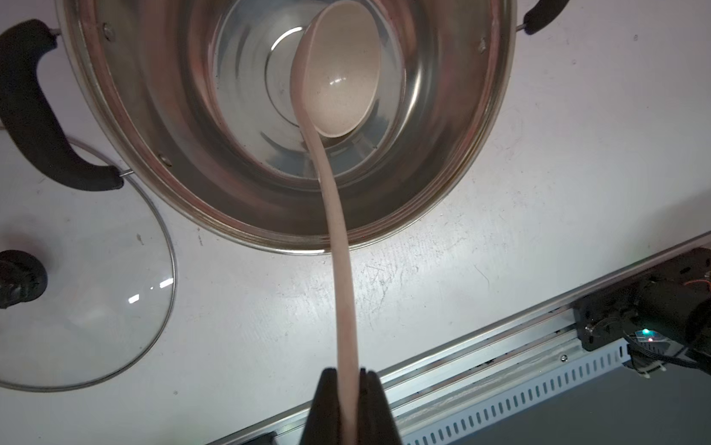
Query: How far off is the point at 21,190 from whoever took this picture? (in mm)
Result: 262mm
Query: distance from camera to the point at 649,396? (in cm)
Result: 42.1cm
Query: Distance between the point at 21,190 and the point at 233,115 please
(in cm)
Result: 20.4cm
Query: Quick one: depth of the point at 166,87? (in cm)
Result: 21.1cm
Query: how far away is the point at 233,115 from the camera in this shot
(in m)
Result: 0.276m
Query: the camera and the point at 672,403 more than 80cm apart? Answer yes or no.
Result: no
